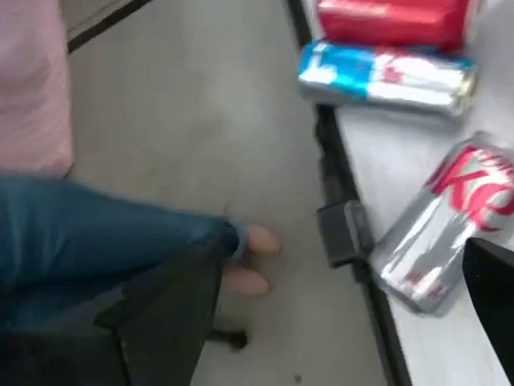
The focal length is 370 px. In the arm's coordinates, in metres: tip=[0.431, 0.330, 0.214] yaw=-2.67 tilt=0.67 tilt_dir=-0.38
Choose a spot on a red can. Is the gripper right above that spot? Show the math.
Red can: pixel (427, 18)
Spot straight below the gripper: (430, 248)
Error right in the picture: about 0.003 m
Error up in the picture: about 0.159 m
Picture right, in the arm's axes = (cos(yaw), sin(yaw)) = (cos(-2.67), sin(-2.67)) = (-0.891, -0.454)
Picture up, in the arm's axes = (-sin(yaw), cos(yaw)) = (0.454, -0.891)
Move = error right * picture right + error up * picture up = 0.003 * (-0.891, -0.454) + 0.159 * (0.454, -0.891) = (0.070, -0.143) m
Goal = tip + move = (0.431, 0.330) + (0.070, -0.143) = (0.501, 0.187) m
Distance to move = sqrt(0.070^2 + (-0.143)^2) = 0.159 m
Lined up (within 0.02 m)? 0.159 >= 0.02, so no
